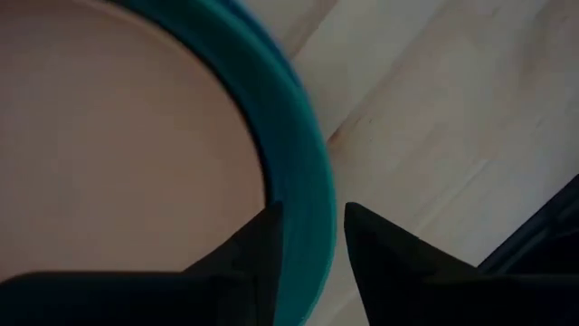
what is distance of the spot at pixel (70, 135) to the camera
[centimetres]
14.3 cm
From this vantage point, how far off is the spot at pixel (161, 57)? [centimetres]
14.3 cm
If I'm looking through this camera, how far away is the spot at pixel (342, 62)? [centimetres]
17.1 cm
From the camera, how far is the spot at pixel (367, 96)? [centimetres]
17.8 cm
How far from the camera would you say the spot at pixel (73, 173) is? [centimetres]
14.7 cm
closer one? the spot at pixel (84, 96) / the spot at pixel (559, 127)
the spot at pixel (84, 96)
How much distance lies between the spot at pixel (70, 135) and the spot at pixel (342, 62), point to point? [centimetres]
14.9 cm
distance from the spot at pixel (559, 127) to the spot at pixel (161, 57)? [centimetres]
25.4 cm
